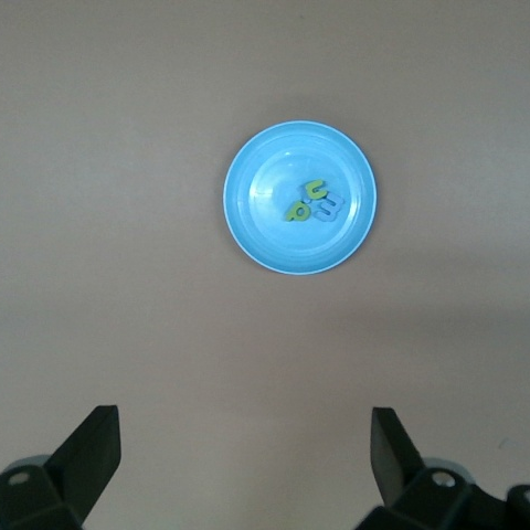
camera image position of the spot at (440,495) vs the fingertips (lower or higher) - lower
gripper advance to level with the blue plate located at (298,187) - 0.425 metres
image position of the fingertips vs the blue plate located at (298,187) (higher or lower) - lower
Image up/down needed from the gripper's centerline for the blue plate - up
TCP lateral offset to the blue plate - right: 0.046 metres
